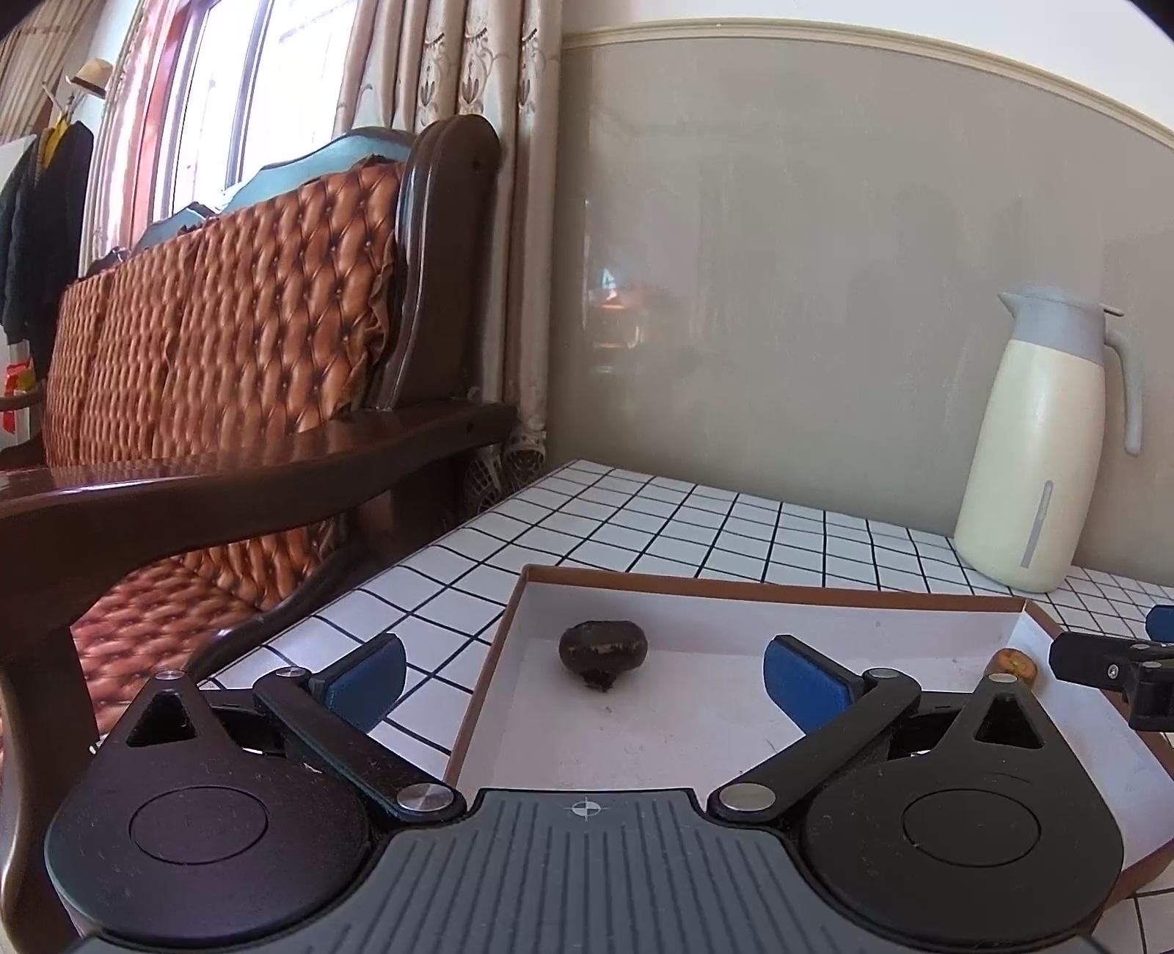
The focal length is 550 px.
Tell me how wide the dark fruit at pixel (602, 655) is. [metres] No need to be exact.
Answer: Close to 0.04 metres.
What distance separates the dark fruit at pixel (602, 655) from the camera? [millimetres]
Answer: It's roughly 251 millimetres from the lens.
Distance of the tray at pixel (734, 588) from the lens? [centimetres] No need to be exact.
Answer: That's 28 centimetres.
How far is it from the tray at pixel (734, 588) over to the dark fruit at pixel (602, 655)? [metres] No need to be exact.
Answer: 0.08 metres or so.
